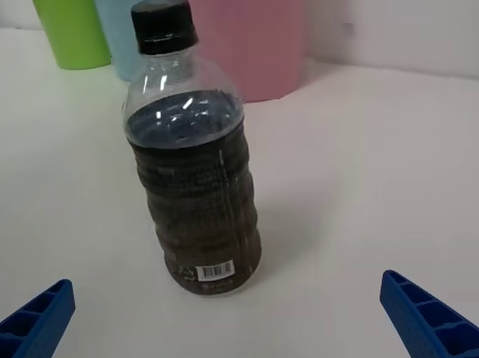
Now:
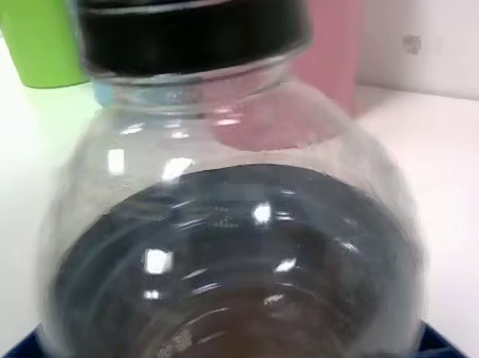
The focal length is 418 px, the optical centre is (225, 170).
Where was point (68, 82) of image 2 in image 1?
[94, 64]
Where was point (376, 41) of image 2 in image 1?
[324, 28]
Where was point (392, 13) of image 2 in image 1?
[333, 7]
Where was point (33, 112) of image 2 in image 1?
[70, 86]
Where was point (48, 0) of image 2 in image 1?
[79, 1]
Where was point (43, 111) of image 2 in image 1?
[78, 86]
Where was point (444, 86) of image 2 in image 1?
[373, 60]
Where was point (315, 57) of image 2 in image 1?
[268, 42]
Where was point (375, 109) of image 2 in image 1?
[320, 78]
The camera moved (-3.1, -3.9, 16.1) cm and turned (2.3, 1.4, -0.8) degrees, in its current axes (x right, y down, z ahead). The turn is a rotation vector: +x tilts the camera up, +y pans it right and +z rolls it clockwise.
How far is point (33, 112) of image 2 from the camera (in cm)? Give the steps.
Match in image 1: (70, 86)
Lens distortion: small
With the camera's turn undone = (70, 86) rotated by (-2.3, -1.4, 0.8) degrees = (61, 100)
Parallax in x = 61 − 33 = 28 px
Pixels from centre = 61 − 225 = -164 px
Depth = (focal length × move right − pixels from centre × move ahead) / parallax = (418 × (-3.1) − (-164) × 16.1) / 28 = (-1295.8 − (-2640.4)) / 28 = 1344.6 / 28 = 48.0 cm
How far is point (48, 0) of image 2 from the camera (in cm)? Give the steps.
Match in image 1: (79, 1)
Lens distortion: small
With the camera's turn undone = (79, 1) rotated by (-2.3, -1.4, 0.8) degrees = (72, 17)
Parallax in x = 72 − 48 = 24 px
Pixels from centre = 72 − 225 = -153 px
Depth = (focal length × move right − pixels from centre × move ahead) / parallax = (418 × (-3.1) − (-153) × 16.1) / 24 = (-1295.8 − (-2463.3)) / 24 = 1167.5 / 24 = 48.6 cm
